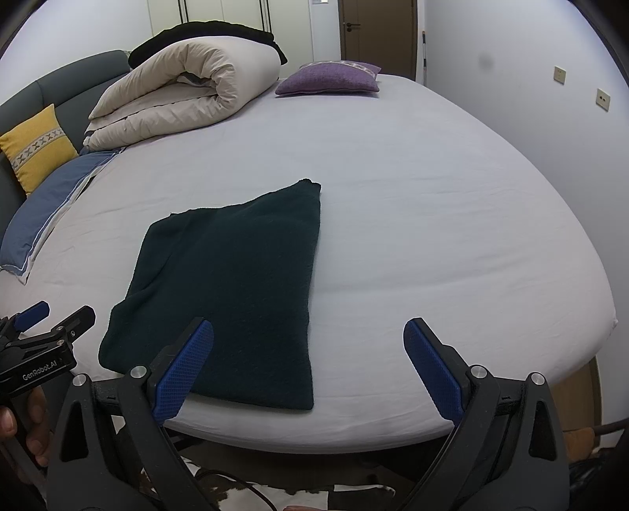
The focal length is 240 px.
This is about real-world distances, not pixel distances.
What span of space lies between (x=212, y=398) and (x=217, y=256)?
159 mm

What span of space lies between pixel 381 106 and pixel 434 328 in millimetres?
753

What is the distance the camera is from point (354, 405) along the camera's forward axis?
0.622 feet

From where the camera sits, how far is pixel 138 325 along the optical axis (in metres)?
0.220

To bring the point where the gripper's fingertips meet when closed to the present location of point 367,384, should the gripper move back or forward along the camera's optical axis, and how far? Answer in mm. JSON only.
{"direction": "forward", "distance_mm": 73}

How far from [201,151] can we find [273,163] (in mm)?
249

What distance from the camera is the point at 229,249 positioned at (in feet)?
0.906

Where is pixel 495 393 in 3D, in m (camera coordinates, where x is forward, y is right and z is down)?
(0.052, 0.061, 0.044)

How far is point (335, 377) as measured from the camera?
209 mm

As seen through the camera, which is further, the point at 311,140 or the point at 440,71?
the point at 440,71

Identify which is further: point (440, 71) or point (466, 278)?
point (440, 71)

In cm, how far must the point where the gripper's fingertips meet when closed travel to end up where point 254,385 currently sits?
11.2

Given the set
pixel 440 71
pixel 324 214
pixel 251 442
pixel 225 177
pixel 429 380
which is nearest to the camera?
pixel 429 380

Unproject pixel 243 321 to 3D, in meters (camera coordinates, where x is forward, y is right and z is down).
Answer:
(0.226, -0.063, 0.062)

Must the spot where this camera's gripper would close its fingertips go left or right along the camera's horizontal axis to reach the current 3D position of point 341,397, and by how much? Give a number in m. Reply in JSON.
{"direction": "right", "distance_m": 0.029}

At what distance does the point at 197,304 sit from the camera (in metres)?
0.237

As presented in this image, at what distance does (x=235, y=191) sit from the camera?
1.354 feet

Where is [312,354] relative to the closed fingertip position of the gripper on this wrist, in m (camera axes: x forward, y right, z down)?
(0.096, 0.003, 0.058)

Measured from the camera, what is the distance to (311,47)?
169.0 centimetres

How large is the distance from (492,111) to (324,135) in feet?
5.664

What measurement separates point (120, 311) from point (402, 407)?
1.069 feet

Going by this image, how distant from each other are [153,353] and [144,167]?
1.979ft

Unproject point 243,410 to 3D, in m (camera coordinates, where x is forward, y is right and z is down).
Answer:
(0.190, -0.061, 0.144)

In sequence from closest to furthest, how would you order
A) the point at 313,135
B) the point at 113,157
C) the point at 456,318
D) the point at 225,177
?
the point at 456,318
the point at 225,177
the point at 313,135
the point at 113,157

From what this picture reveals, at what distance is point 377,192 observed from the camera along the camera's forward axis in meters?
0.380

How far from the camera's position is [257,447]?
6.91 inches

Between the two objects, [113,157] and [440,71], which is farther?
[440,71]
